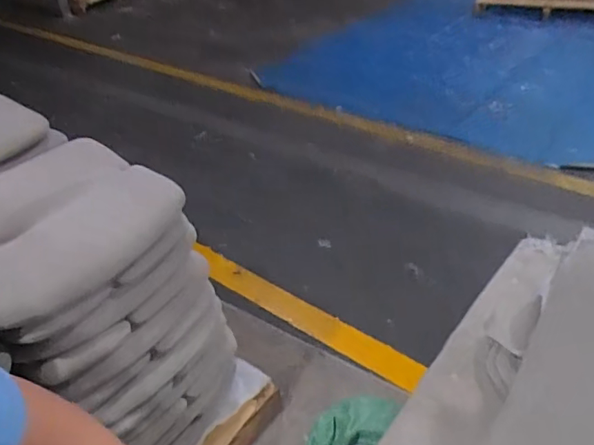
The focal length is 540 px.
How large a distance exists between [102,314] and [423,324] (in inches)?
57.36

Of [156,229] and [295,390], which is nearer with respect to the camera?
[156,229]

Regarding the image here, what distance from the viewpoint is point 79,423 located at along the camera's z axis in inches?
14.97

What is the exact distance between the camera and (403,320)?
7.084 feet

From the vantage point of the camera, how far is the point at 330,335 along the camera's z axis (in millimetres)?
1841

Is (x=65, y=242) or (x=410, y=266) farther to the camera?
(x=410, y=266)

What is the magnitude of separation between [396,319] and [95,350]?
4.644 feet

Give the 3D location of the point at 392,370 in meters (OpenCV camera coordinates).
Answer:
(0.292, 0.458, 1.690)

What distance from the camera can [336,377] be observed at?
1660 millimetres

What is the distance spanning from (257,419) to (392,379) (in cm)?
43.5

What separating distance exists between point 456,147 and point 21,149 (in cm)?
210.1

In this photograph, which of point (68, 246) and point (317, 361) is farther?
point (317, 361)

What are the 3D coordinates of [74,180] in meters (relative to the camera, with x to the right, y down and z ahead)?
(-0.472, -0.088, 1.121)

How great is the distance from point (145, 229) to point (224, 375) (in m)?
0.550

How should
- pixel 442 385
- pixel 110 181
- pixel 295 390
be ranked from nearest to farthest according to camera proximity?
1. pixel 442 385
2. pixel 110 181
3. pixel 295 390

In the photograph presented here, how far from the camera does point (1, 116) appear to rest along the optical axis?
4.198 ft

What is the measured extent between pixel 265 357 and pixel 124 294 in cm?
80.9

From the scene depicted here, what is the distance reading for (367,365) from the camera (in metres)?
1.726

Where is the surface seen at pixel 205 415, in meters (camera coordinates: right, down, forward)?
(-0.231, 0.491, 1.362)

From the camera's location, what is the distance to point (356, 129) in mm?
2917

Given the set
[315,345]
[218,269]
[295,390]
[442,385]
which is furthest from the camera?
[218,269]

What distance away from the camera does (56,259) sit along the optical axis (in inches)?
38.18

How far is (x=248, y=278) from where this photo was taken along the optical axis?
2070 millimetres
